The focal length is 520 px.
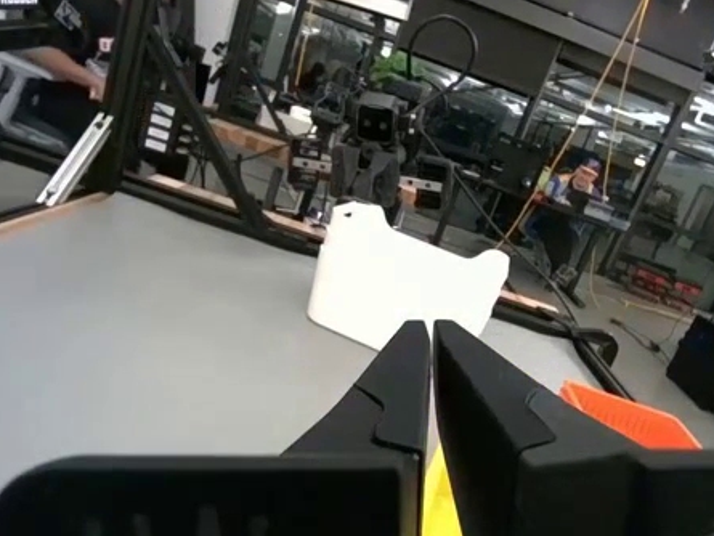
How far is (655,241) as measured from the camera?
4544 mm

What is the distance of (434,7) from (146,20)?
3938mm

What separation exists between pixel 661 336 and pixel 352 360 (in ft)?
14.012

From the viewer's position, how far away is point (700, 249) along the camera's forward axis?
14.820 feet

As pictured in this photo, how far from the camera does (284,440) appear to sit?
383 mm

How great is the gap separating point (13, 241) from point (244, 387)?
0.296 m

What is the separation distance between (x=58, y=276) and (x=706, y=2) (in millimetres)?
5141

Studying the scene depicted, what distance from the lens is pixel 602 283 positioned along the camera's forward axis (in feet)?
15.320

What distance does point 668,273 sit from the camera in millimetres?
4603

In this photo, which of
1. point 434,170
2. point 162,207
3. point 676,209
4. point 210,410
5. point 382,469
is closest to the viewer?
point 382,469

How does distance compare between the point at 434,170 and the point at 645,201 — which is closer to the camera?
the point at 434,170

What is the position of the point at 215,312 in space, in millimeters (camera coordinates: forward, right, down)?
(532, -139, 44)

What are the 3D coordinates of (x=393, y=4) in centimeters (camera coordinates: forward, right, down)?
(408.7, 29.7, -209.0)

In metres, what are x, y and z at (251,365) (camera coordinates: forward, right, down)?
(0.462, -0.091, 0.084)

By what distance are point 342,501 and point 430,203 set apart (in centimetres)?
57.6

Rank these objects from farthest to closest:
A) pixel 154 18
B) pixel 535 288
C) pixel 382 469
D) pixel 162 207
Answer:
pixel 535 288
pixel 162 207
pixel 154 18
pixel 382 469

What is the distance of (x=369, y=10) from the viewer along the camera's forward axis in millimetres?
4109

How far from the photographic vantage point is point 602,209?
404.3 centimetres

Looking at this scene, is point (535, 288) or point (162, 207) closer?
point (162, 207)

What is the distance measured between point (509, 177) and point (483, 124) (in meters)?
0.574

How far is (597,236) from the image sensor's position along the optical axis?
4121 millimetres

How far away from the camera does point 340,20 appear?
13.584 feet

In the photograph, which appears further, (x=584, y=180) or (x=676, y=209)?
(x=676, y=209)
